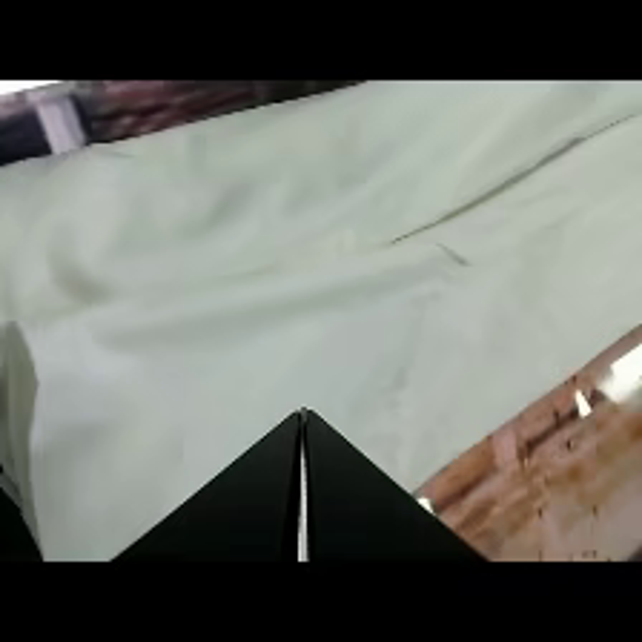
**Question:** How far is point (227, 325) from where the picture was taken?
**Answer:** Maybe 12.3 inches.

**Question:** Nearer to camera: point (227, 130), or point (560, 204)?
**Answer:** The nearer one is point (227, 130).

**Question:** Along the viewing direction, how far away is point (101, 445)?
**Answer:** Roughly 11.4 inches from the viewpoint.

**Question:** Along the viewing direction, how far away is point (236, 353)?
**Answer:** Somewhere near 12.5 inches.

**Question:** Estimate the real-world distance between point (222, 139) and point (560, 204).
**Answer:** They're about 8.6 inches apart.

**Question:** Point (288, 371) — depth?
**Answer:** 13.1 inches from the camera.

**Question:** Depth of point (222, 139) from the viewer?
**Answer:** Close to 12.0 inches.

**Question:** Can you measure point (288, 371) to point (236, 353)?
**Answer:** ~1.2 inches

